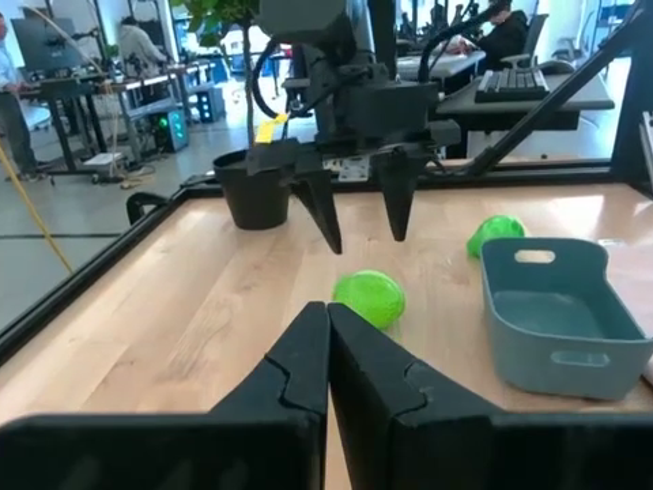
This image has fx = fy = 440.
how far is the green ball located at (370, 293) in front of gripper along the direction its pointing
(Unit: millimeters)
268 millimeters.

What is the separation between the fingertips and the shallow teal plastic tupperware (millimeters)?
251 millimeters.

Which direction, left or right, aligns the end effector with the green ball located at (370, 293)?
Right.

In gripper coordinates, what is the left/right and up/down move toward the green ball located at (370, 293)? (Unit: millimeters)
62 millimeters to the right, 120 millimeters down.

